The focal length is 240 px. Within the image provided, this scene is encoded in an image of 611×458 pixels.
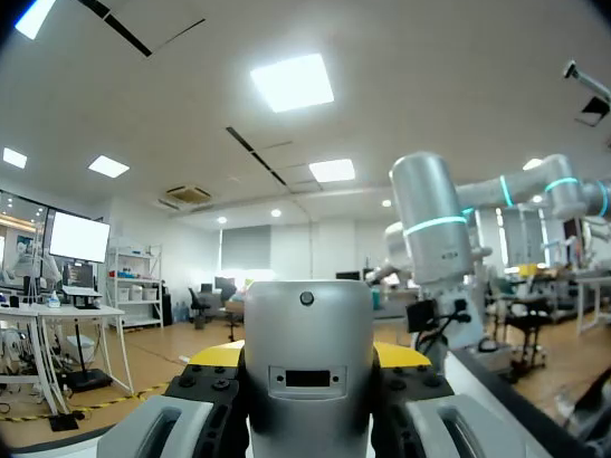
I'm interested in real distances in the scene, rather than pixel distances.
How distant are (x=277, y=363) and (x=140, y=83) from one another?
8.105ft

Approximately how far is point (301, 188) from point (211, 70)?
109.18 inches

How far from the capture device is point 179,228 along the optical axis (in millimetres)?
5120

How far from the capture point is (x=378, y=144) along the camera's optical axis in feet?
9.211

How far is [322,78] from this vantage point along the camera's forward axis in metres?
1.699

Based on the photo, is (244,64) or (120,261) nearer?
(244,64)

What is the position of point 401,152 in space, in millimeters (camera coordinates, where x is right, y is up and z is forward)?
(1303, 1066, 2945)

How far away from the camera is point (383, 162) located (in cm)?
325.4

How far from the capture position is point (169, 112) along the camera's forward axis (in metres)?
1.948

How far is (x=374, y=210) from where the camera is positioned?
5101 millimetres

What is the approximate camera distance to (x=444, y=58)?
4.401 feet

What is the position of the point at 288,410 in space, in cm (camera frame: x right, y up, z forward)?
(-0.6, -6.2, 6.4)

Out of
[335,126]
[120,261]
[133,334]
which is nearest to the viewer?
[335,126]

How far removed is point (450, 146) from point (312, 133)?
1887 millimetres

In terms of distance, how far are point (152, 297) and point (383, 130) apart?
16.253ft

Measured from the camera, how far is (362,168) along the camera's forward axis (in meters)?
3.456

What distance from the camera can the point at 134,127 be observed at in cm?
201.8

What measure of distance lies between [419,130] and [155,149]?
329.2 cm

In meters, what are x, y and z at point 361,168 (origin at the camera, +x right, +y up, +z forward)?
(0.841, 0.933, 3.455)

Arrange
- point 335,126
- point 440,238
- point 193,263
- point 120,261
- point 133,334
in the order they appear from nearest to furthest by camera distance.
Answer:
point 440,238 → point 335,126 → point 133,334 → point 120,261 → point 193,263

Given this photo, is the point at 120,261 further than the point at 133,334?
Yes

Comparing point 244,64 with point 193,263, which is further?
point 193,263

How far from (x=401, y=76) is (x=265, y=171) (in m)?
2.377
